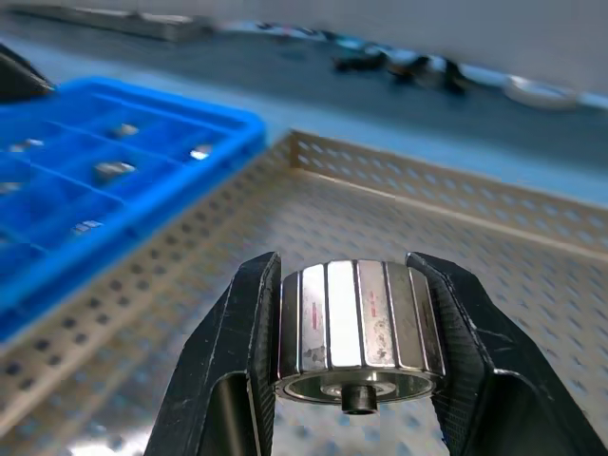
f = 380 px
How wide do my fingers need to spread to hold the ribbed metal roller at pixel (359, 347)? The ribbed metal roller at pixel (359, 347): about 3 centimetres.
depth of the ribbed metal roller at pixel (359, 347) About 7 centimetres from the camera.
